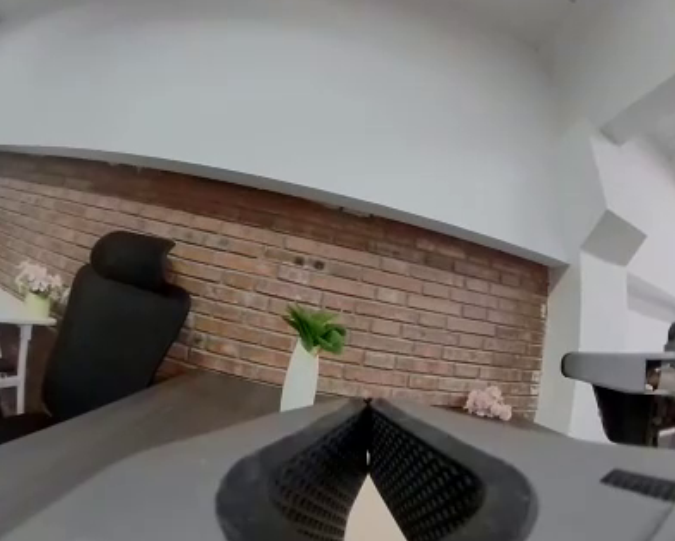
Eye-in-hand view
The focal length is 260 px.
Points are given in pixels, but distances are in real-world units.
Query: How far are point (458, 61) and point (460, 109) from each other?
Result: approx 15.9 inches
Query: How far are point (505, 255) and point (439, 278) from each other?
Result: approx 14.5 inches
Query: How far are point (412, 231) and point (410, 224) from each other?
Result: approx 1.2 inches
